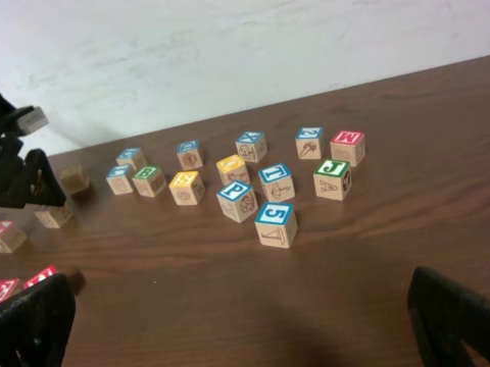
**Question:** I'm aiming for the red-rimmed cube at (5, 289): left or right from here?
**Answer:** Left

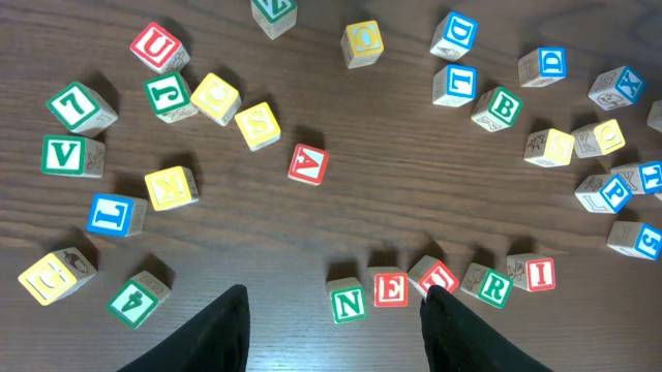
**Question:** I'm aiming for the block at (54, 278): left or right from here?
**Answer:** Left

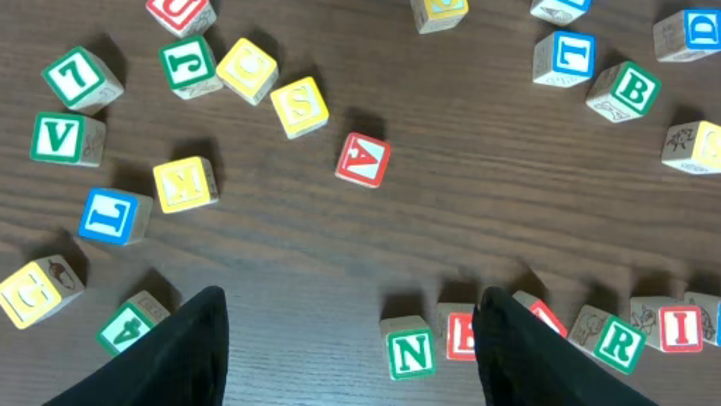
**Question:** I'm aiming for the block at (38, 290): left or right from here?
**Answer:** Left

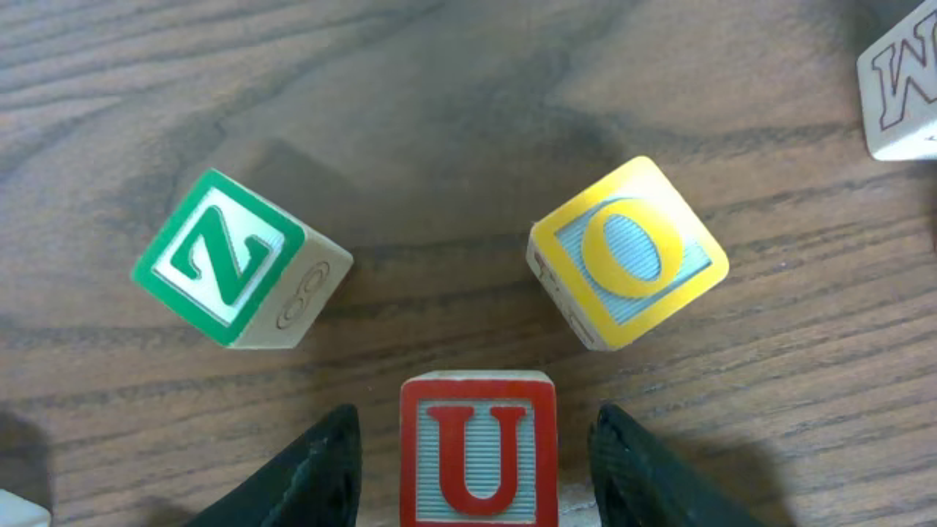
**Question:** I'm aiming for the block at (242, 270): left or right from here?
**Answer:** Left

